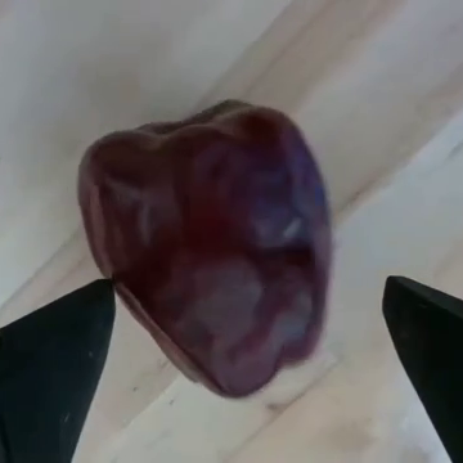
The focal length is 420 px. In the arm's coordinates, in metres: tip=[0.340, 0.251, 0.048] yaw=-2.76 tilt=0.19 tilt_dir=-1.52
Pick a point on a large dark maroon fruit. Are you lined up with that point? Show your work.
Large dark maroon fruit: at (203, 203)
Spot straight below the gripper: (260, 300)
Error right in the picture ≈ -0.015 m
Error up in the picture ≈ 0.027 m
Picture right, in the arm's axes = (cos(yaw), sin(yaw)) = (cos(-2.76), sin(-2.76)) = (-0.928, -0.372)
Picture up, in the arm's axes = (-sin(yaw), cos(yaw)) = (0.372, -0.928)
Move = error right * picture right + error up * picture up = -0.015 * (-0.928, -0.372) + 0.027 * (0.372, -0.928) = (0.024, -0.019) m
New position = tip + move = (0.340, 0.251) + (0.024, -0.019) = (0.364, 0.232) m
Distance to move = sqrt(0.024^2 + (-0.019)^2) = 0.031 m
Lined up (within 0.02 m)? 0.031 >= 0.02, so no
